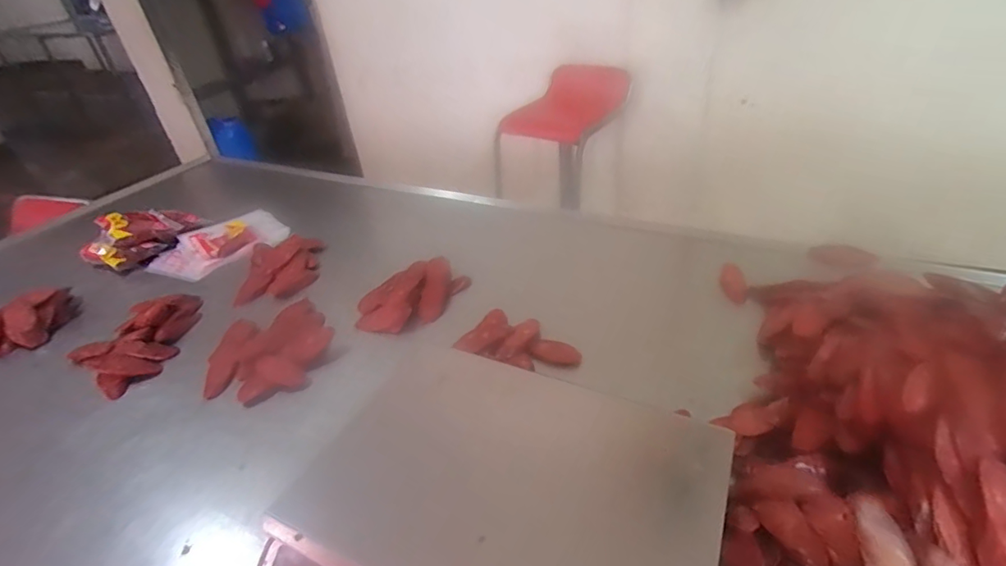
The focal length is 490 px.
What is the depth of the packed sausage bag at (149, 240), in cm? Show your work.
Endpoints: (80, 255), (206, 222)
Physical size ~ 28.1 cm
Apparent size = sqrt((206 - 80)**2 + (255 - 222)**2) = 130 px
Depth = focal length * physical size / apparent size = 490 * 28.1 / 130 = 105.9 cm
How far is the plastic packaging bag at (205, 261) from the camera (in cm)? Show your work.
Endpoints: (150, 272), (273, 216)
Physical size ~ 29.4 cm
Apparent size = sqrt((273 - 150)**2 + (272 - 216)**2) = 135 px
Depth = focal length * physical size / apparent size = 490 * 29.4 / 135 = 106.7 cm
